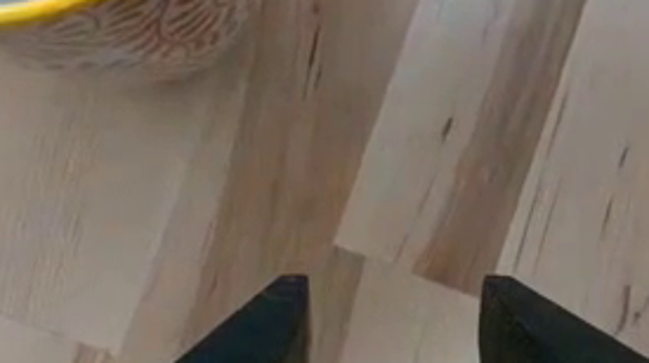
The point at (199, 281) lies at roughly 209 mm from the camera.
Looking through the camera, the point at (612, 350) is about 82 mm away.
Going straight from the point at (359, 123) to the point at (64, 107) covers 81 mm.
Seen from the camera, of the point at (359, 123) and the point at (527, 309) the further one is the point at (359, 123).
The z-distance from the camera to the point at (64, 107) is 211 mm.
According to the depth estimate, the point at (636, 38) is 211 mm from the camera.
